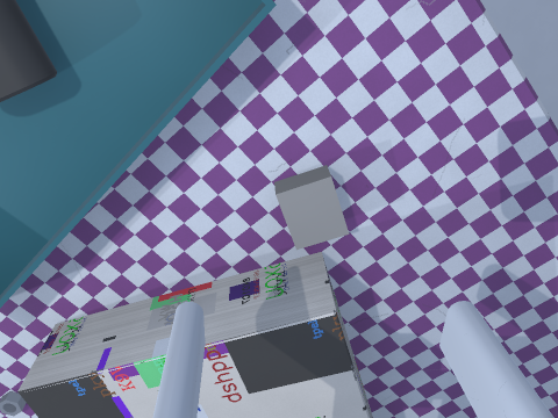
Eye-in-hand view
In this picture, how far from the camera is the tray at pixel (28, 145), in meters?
Approximately 0.198 m.
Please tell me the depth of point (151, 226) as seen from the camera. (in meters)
Approximately 0.224 m.
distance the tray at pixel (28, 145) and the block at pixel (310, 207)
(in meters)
Approximately 0.130 m.
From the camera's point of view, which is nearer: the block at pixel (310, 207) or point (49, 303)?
The block at pixel (310, 207).
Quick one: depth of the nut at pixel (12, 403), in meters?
Approximately 0.267 m.
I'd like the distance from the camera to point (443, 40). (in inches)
Approximately 7.5 in.
